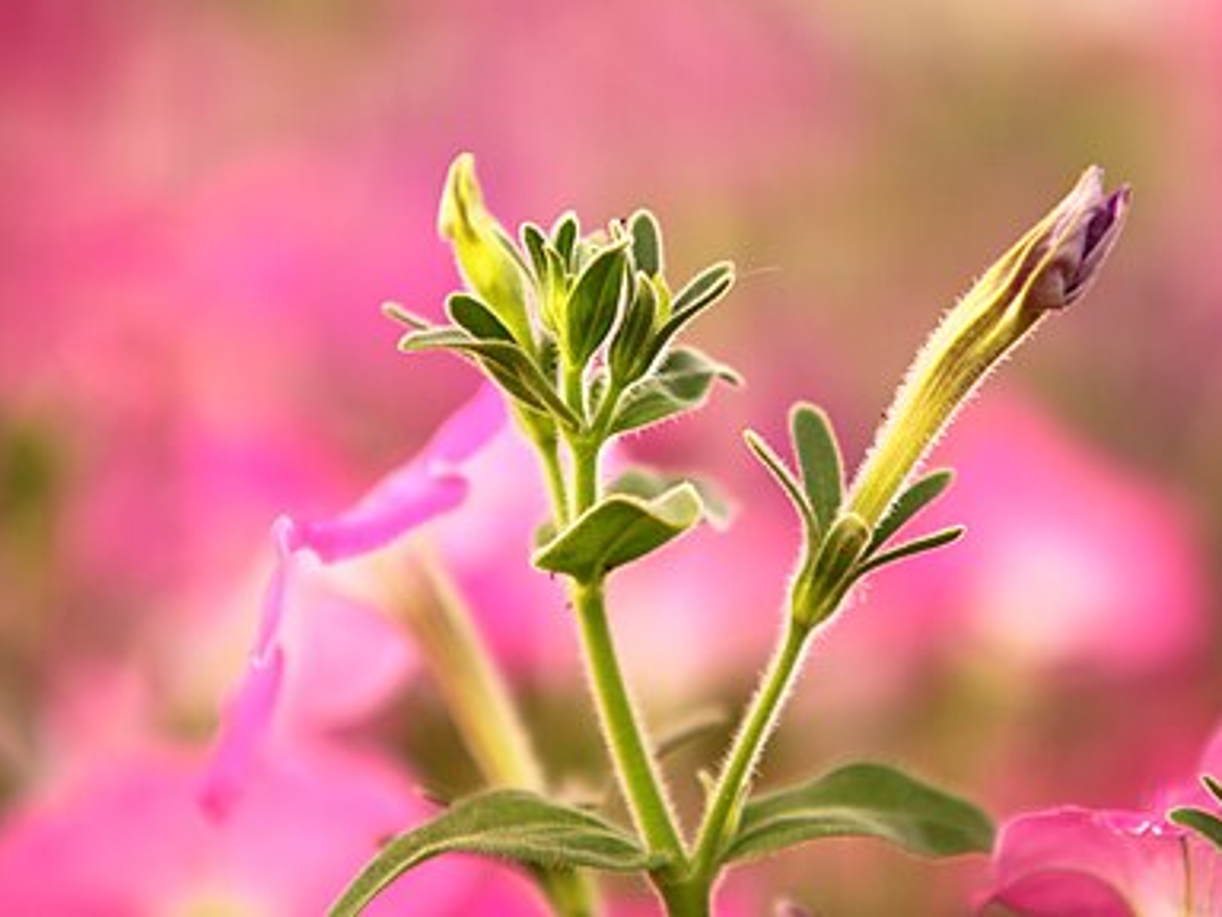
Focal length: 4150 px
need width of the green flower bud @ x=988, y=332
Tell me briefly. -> Roughly 0.6 centimetres.
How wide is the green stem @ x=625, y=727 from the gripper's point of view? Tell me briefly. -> Best guess: 0.3 centimetres.
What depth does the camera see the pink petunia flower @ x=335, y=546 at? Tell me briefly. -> Estimated at 38.9 centimetres.
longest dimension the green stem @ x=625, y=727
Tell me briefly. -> around 2.6 centimetres
